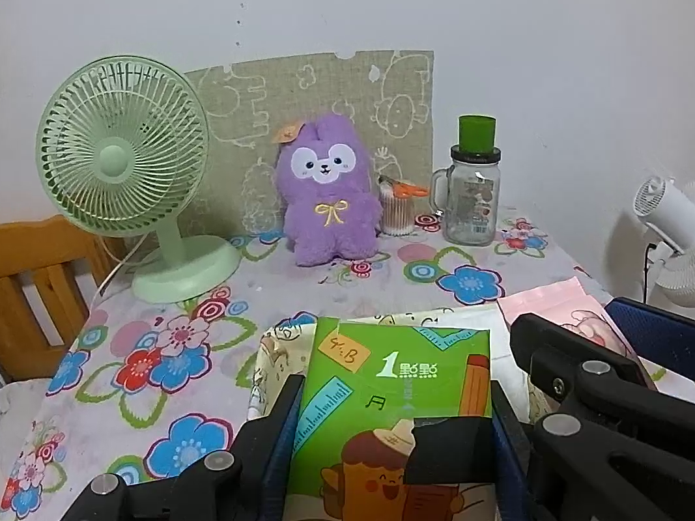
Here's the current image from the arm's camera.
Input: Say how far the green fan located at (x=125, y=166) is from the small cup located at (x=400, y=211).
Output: 400 mm
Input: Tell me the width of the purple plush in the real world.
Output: 133 mm
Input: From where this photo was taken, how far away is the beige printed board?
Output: 576 mm
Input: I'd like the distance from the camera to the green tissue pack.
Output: 93 mm
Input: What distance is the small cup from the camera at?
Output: 615 mm
